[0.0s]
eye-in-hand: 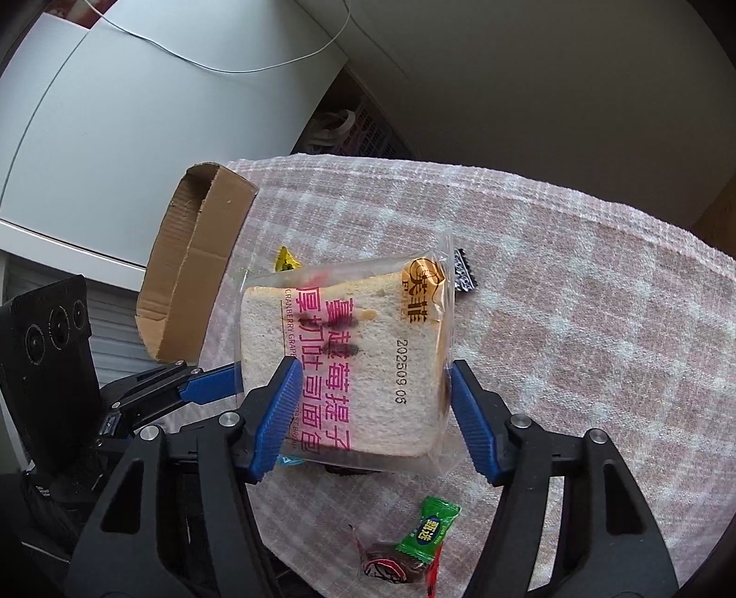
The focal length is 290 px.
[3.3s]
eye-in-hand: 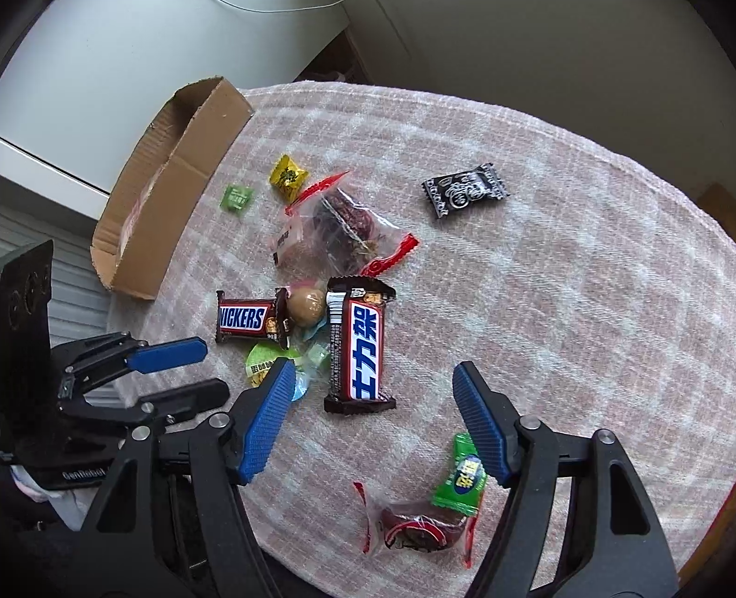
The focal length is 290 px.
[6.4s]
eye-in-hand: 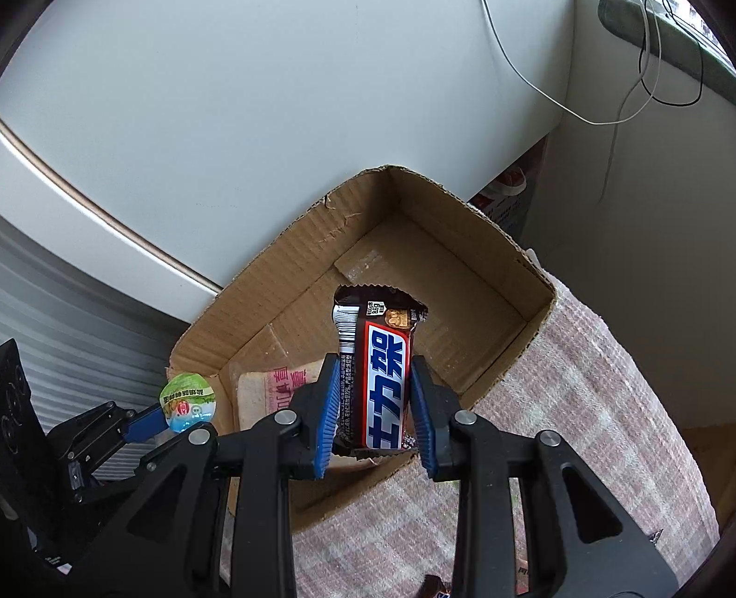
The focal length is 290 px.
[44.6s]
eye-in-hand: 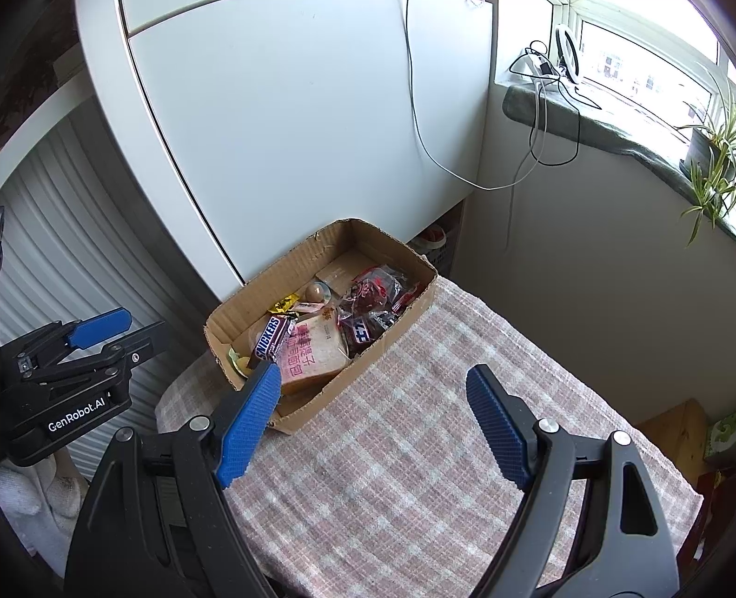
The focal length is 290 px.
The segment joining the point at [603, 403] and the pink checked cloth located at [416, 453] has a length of 0.261 m.
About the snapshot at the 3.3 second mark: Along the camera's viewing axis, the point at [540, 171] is 0.153 m out.
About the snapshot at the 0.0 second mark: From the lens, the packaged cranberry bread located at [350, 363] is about 0.109 m away.
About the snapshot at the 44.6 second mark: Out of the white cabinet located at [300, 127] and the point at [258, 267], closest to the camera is the white cabinet located at [300, 127].
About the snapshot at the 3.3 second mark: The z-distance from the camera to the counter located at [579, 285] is 0.136 m.
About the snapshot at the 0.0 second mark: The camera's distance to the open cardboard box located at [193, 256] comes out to 0.280 m.
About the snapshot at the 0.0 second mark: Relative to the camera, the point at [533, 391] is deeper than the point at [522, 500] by 0.097 m.
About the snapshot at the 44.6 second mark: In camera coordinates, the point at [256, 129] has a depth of 0.251 m.
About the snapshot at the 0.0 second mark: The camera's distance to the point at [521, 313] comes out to 0.153 m.
